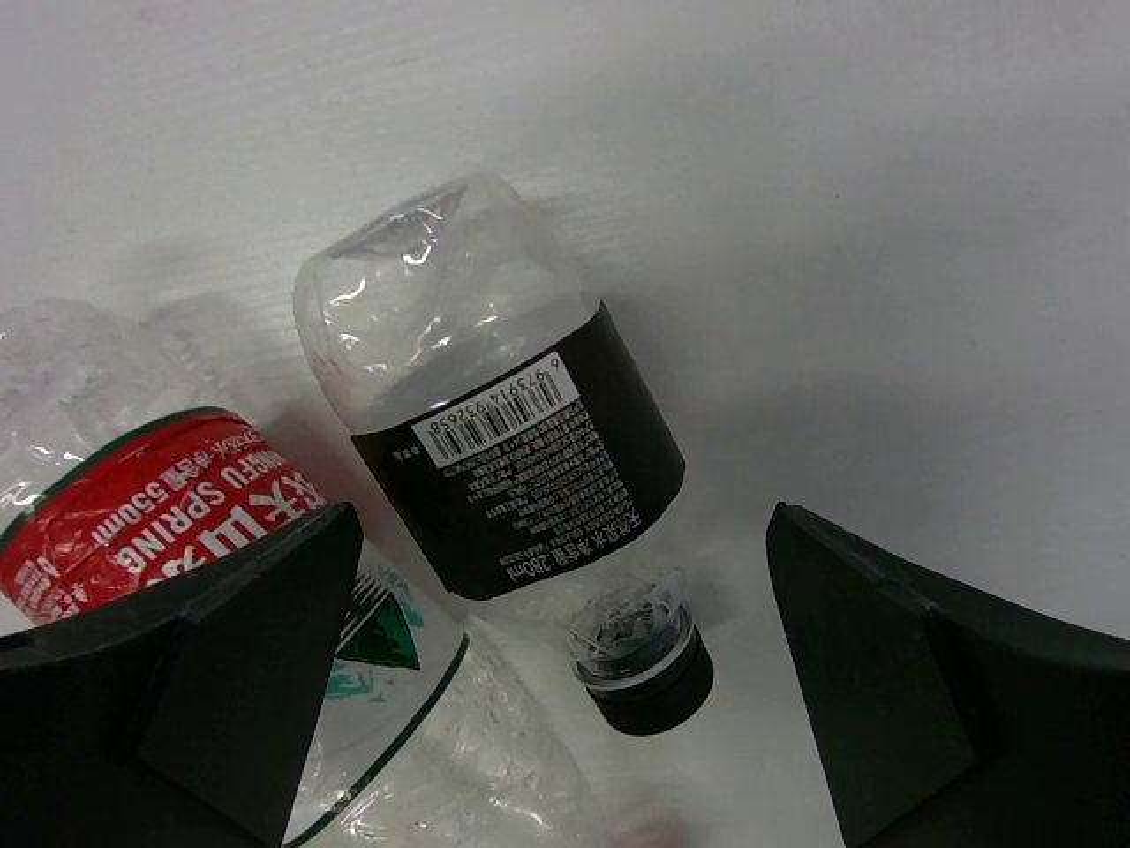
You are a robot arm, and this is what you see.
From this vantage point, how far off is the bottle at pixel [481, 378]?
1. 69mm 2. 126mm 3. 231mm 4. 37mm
2

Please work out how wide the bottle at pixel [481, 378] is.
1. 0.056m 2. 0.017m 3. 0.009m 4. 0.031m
1

